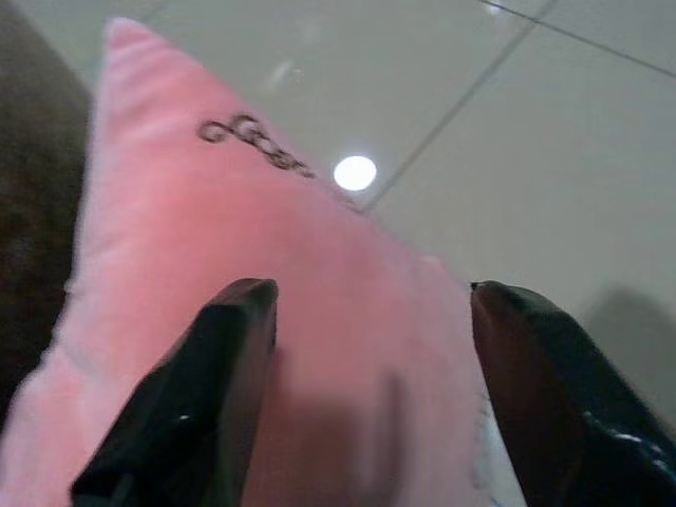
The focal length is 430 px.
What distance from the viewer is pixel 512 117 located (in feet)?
1.852

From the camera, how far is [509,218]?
0.505 metres

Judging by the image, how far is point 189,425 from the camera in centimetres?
6.0

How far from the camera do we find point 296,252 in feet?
0.561

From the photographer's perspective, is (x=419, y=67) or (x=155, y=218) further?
(x=419, y=67)

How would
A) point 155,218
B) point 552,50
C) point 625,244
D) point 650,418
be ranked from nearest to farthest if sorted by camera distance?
point 650,418 → point 155,218 → point 625,244 → point 552,50

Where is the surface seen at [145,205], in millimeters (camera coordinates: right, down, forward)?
(-75, -18, 163)

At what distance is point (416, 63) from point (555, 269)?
35.5cm

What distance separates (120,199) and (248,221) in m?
0.051

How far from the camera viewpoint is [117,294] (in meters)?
0.148

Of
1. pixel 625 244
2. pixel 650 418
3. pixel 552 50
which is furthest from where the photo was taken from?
pixel 552 50

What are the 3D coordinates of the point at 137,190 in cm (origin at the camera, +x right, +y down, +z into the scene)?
(-8.0, -2.4, 16.6)

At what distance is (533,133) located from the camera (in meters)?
0.549

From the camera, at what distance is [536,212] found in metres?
0.502

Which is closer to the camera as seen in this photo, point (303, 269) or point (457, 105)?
point (303, 269)

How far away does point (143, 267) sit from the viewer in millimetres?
150

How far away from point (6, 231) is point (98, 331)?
65 mm

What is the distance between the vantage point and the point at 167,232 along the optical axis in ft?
0.512

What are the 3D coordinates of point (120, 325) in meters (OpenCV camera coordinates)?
(-0.074, 0.025, 0.142)

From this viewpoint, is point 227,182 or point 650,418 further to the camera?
point 227,182

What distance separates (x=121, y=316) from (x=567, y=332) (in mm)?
133

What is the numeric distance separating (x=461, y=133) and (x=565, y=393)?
0.550m

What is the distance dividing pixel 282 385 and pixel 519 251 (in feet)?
1.366
